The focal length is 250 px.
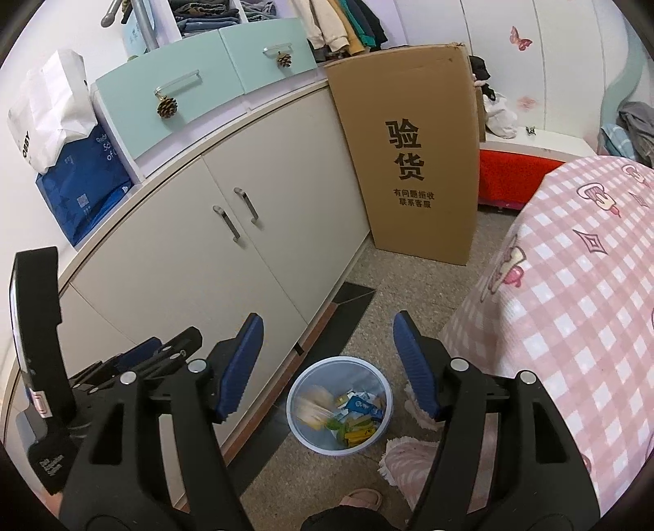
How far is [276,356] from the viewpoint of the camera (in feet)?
2.52

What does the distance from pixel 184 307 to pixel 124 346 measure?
0.563 ft

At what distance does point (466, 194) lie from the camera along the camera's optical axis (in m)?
0.74

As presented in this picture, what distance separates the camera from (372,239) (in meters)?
1.20

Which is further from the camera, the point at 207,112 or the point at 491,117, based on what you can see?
the point at 491,117

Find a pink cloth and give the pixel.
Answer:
(408, 457)

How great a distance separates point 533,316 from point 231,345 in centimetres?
14.3

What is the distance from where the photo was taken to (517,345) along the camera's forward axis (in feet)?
0.29

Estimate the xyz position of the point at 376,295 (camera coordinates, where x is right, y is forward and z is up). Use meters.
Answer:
(0.191, 0.984, -0.179)

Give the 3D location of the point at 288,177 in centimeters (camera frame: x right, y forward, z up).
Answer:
(-11.3, 68.4, 20.6)

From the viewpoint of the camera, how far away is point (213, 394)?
0.06 metres

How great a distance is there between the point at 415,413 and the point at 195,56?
3.366 feet

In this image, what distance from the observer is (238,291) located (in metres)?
0.61

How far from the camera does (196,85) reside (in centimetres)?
47.0

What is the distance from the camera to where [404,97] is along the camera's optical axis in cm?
60.9

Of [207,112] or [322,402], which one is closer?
[207,112]

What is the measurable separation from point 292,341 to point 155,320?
0.50 m

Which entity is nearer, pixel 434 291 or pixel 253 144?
pixel 253 144
